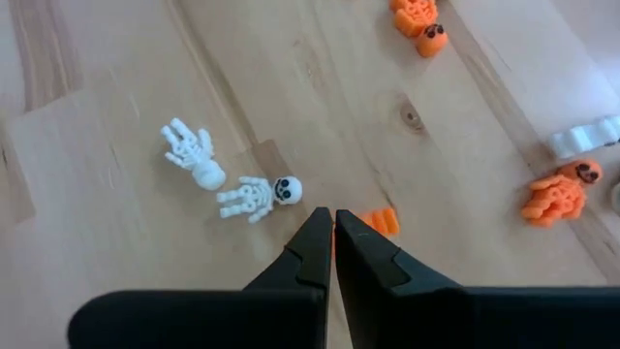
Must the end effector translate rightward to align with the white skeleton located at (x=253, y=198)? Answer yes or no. No
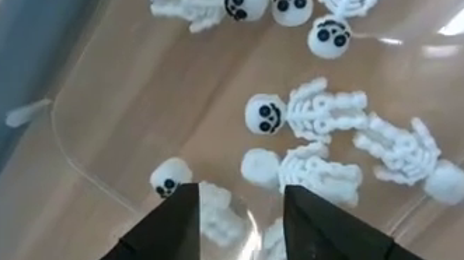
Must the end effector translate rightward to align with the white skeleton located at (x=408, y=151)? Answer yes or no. Yes
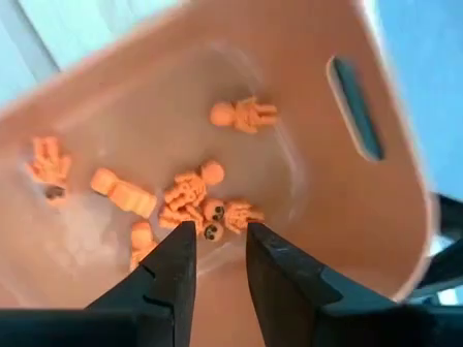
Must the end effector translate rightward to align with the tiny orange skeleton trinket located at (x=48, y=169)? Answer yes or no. No
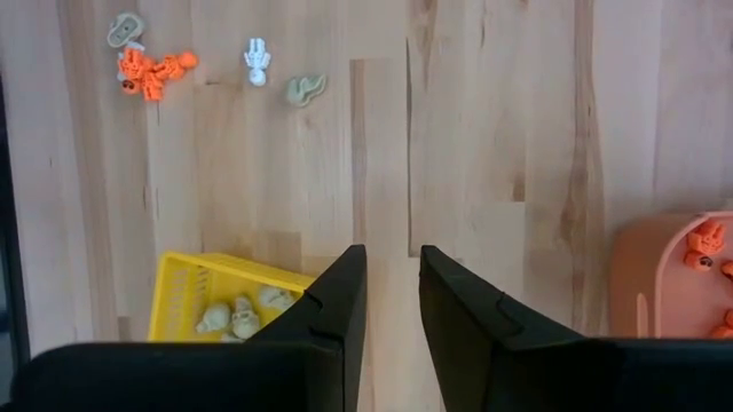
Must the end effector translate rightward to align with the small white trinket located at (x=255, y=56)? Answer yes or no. No
